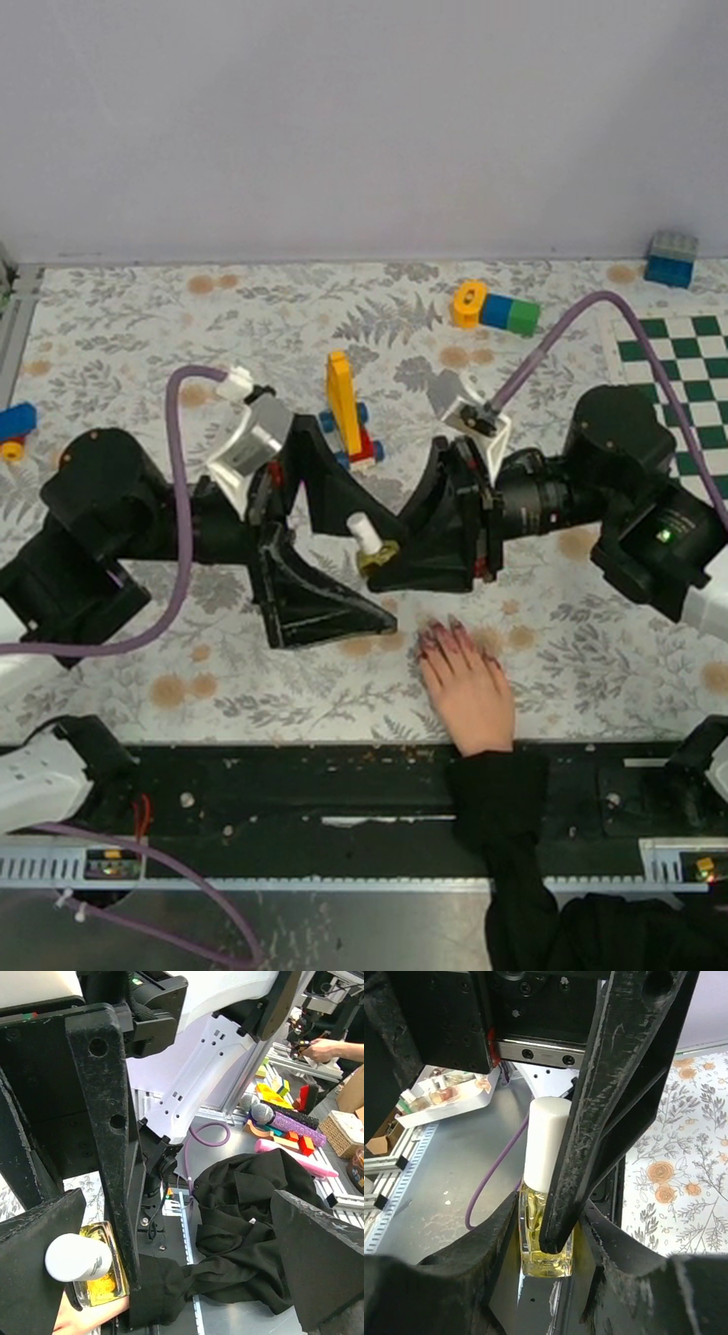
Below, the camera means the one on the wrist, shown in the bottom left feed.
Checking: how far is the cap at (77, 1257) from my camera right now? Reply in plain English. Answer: In camera coordinates, the cap at (77, 1257) has a depth of 110 millimetres.
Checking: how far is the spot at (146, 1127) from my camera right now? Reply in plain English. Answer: In camera coordinates, the spot at (146, 1127) has a depth of 511 millimetres.
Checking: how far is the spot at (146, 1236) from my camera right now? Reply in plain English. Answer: In camera coordinates, the spot at (146, 1236) has a depth of 548 millimetres.
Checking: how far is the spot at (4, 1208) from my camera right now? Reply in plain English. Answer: In camera coordinates, the spot at (4, 1208) has a depth of 501 millimetres.
